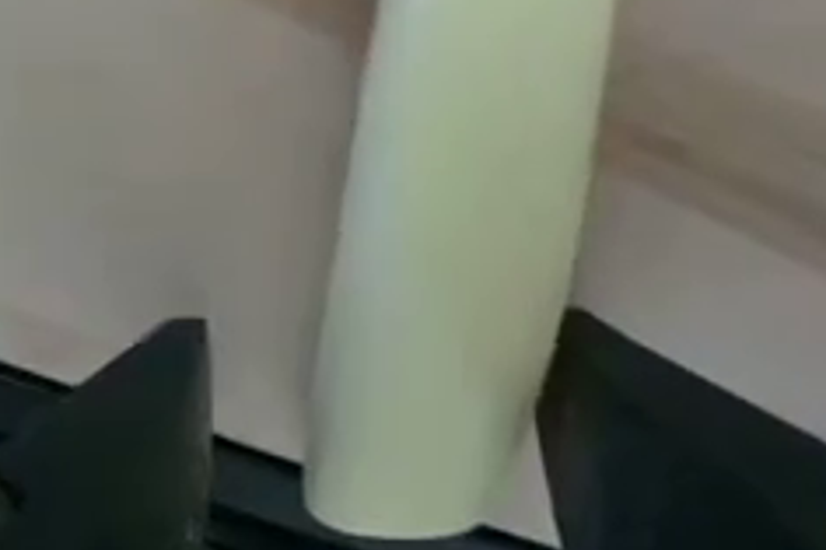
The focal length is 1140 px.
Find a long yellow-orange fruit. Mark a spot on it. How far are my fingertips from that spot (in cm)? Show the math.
Where the fingertips would meet: pixel (401, 378), depth ≈ 10.9 cm
Long yellow-orange fruit: pixel (488, 54), depth ≈ 7.9 cm
Forward = object depth - fingertip depth = 7.9 - 10.9 = -3.0 cm
Right of the fingertips ≈ 0.3 cm
Down from the fingertips ≈ -2.8 cm
Total distance = √(forward² + right² + down²) = √((-3.0)² + 0.3² + (-2.8)²) = 4.1 cm
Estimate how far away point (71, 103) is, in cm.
8.8
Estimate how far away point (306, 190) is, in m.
0.091
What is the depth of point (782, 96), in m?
0.085
